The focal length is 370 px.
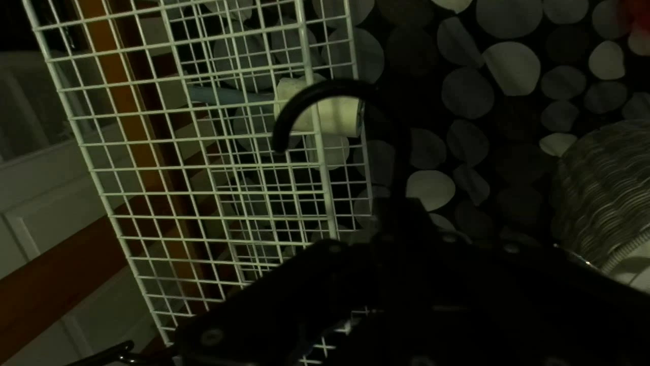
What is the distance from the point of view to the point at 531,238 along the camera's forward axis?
2.106ft

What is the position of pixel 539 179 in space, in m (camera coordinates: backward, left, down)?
(-0.601, -0.342, -0.009)

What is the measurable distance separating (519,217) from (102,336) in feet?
4.85

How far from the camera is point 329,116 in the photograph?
0.43 meters

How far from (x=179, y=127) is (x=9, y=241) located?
0.84 m

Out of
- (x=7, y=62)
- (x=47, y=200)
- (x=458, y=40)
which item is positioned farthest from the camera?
(x=7, y=62)

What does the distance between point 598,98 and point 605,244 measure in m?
0.26

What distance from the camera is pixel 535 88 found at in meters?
0.54

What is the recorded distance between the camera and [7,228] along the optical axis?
44.43 inches

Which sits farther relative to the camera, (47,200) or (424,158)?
(47,200)

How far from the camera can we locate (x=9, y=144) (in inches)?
53.99

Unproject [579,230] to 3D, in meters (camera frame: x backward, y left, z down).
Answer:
(-0.448, -0.303, 0.055)

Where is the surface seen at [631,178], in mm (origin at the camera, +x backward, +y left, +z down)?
(-412, -336, -7)

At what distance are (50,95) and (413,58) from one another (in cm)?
157.6

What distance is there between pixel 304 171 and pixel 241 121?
0.14 m

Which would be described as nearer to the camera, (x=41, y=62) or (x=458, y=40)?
(x=458, y=40)

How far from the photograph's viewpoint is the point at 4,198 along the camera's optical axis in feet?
3.71

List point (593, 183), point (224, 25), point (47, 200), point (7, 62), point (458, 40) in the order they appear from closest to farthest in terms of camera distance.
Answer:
point (593, 183) → point (458, 40) → point (224, 25) → point (47, 200) → point (7, 62)

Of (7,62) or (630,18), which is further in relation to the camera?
(7,62)

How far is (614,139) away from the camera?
0.50 m

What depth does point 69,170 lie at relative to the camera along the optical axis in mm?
1313

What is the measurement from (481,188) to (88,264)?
2.016ft

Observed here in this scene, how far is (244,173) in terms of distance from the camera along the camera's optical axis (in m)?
0.72
